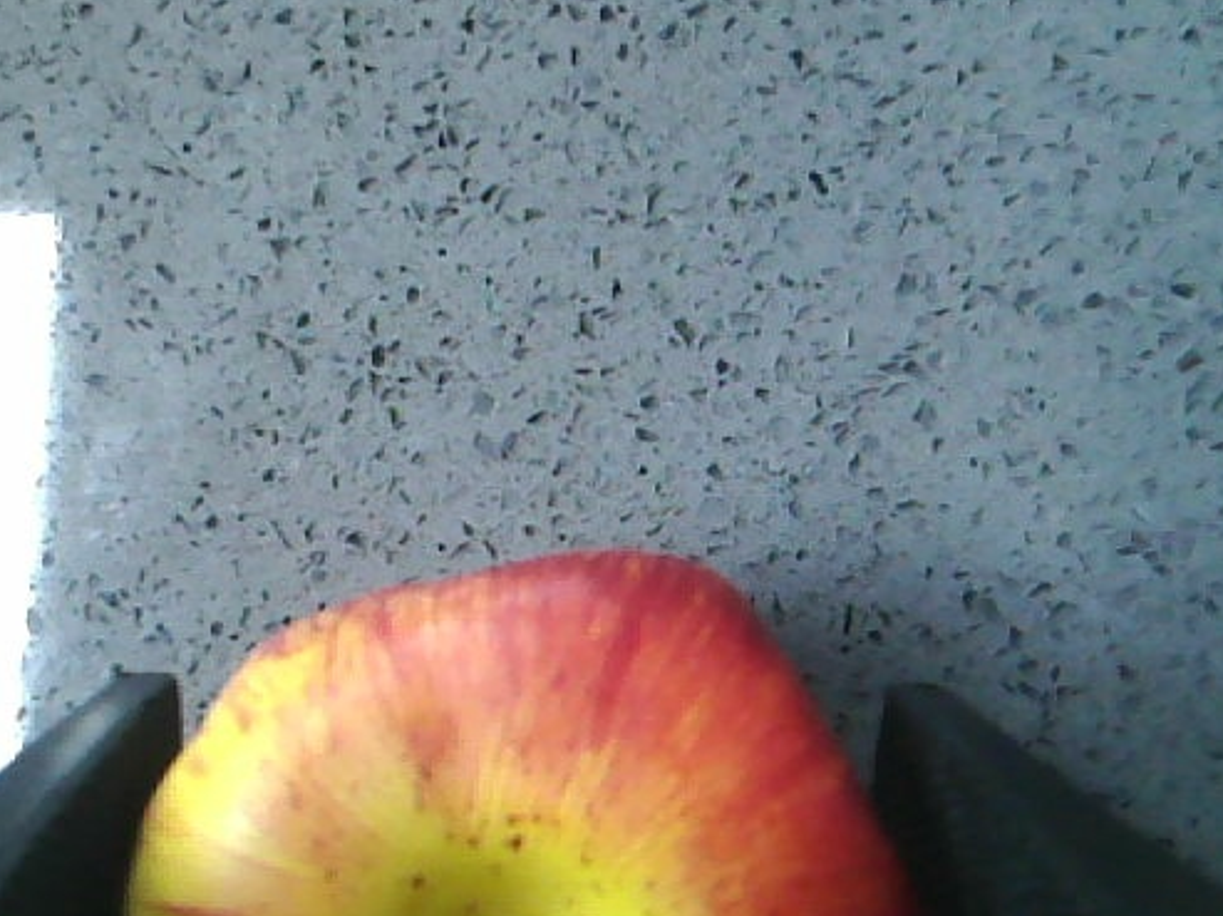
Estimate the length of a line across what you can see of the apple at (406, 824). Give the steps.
Physical size ~ 5.7 cm
Edge pixels: (145, 824), (876, 824)
Size in the image = 876 - 145 = 731 px
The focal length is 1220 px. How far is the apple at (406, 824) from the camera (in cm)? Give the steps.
Depth = focal length * physical size / size in the image = 1220 * 5.7 / 731 = 9.5 cm
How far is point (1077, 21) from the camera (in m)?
0.162
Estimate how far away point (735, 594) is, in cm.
10.8
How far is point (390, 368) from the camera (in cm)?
16.3
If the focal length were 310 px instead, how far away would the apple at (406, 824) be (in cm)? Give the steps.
Depth = focal length * physical size / size in the image = 310 * 5.7 / 731 = 2.4 cm
